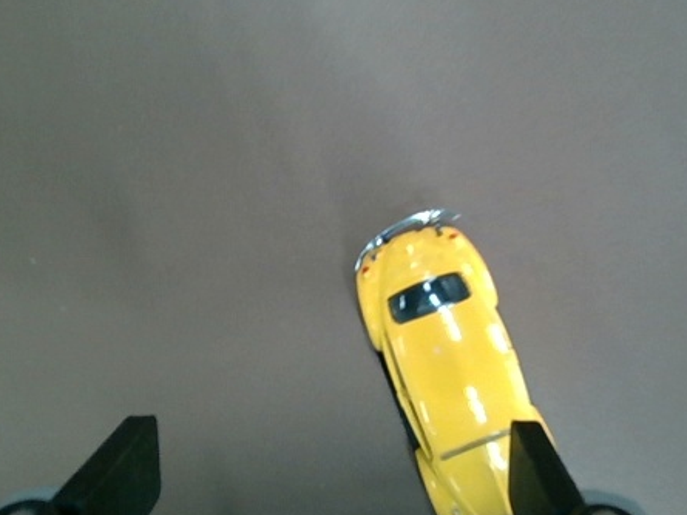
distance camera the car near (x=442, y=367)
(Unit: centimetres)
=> About 19.8 cm
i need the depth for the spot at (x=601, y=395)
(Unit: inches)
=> About 8.7 in
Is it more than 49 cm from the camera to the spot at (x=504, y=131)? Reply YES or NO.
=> NO
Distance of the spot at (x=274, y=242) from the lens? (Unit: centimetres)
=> About 22.2 cm
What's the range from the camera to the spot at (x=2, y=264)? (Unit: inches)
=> About 8.9 in
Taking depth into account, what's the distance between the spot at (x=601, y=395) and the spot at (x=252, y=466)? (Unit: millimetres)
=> About 133 mm
